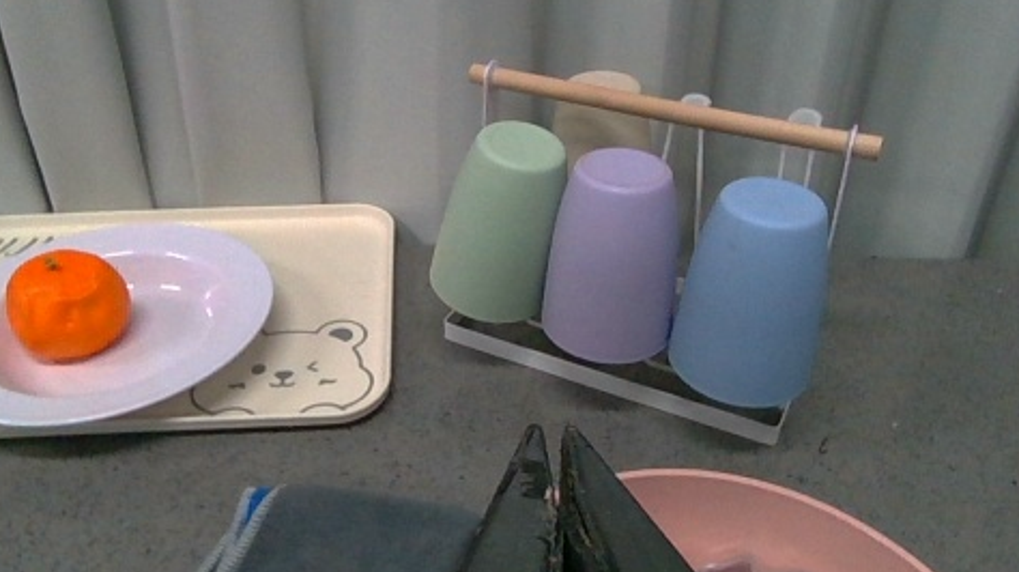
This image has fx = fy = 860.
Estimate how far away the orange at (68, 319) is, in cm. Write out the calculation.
True span: about 7.2 cm
Edges: (68, 250), (68, 360)
Span in the image = 360 - 250 = 110 px
Distance from the camera = focal length * true span / span in the image = 860 * 7.2 / 110 = 56.3 cm
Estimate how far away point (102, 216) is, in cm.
72.8
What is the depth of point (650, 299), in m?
0.471
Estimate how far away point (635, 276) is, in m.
0.461
